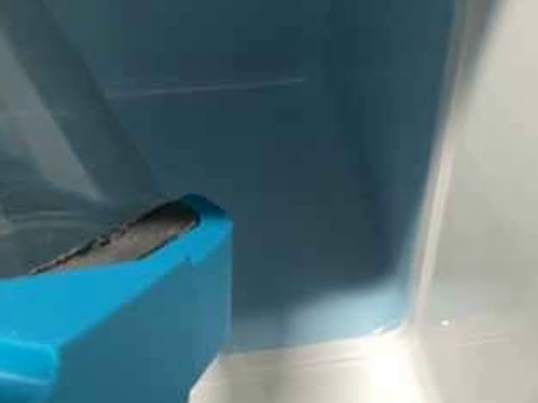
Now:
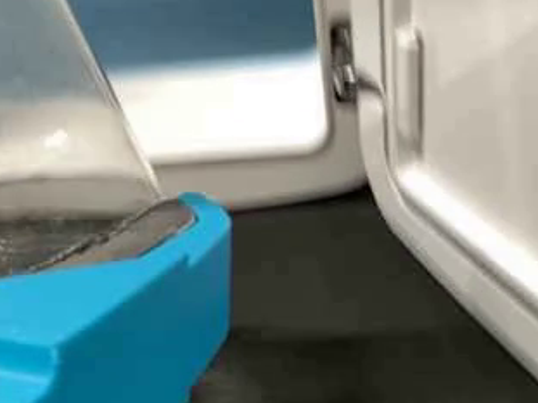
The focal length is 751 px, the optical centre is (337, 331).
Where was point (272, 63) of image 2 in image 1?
[317, 316]
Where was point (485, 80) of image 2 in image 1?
out of view
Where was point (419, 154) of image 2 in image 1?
out of view
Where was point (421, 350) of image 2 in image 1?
out of view
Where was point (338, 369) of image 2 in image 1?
out of view
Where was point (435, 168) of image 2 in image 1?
out of view
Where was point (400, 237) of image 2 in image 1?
out of view
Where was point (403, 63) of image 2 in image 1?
out of view
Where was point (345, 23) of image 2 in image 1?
out of view
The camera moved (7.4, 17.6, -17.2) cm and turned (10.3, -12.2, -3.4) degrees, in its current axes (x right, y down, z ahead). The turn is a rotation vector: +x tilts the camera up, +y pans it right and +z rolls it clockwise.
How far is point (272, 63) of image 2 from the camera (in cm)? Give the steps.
Same point in image 1: (317, 316)
Lens distortion: small
With the camera's turn undone = (317, 316) rotated by (-10.3, 12.2, 3.4) degrees = (477, 457)
Parallax in y = 457 - 63 = 394 px
Pixels from centre = 457 - 331 = 126 px
Depth = (focal length * move down - pixels from centre * move ahead) / parallax = (751 * 17.6 - 126 * (-17.2)) / 394 = (13217.6 - (-2167.2)) / 394 = 15384.8 / 394 = 39.0 cm
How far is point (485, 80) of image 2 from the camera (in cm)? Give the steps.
Same point in image 1: out of view, so can't triangulate
Depth by eye ~ 22.0 cm
